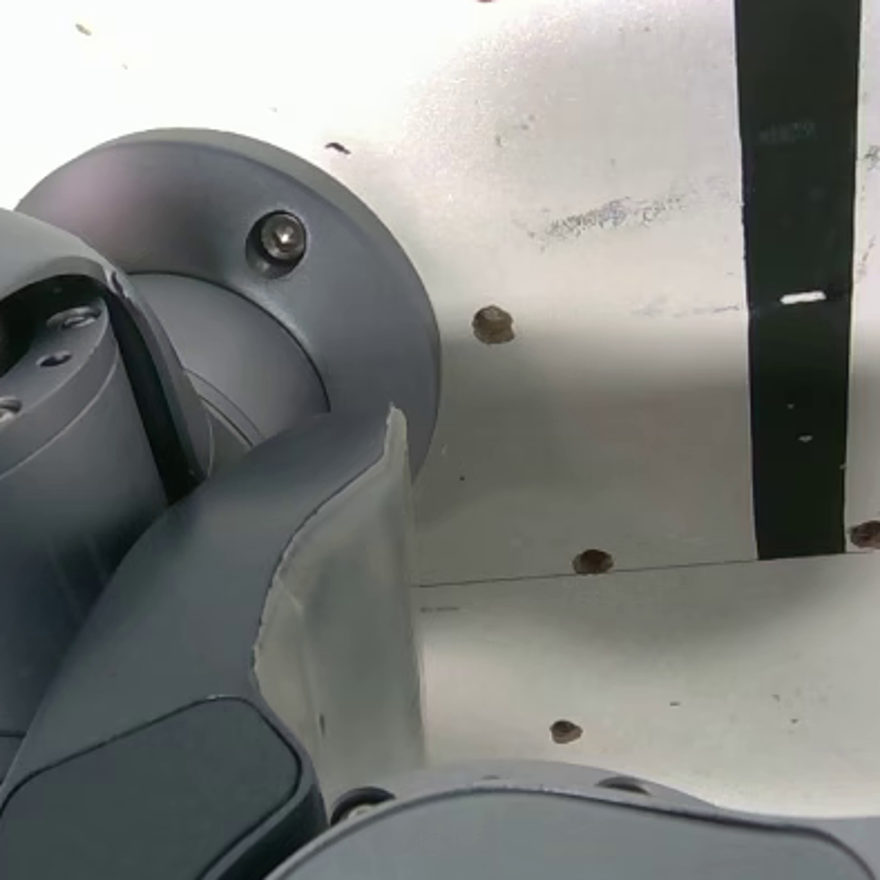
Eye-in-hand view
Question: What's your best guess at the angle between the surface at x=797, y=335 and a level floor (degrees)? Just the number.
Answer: 0

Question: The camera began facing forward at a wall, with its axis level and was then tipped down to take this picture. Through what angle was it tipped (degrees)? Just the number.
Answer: 57

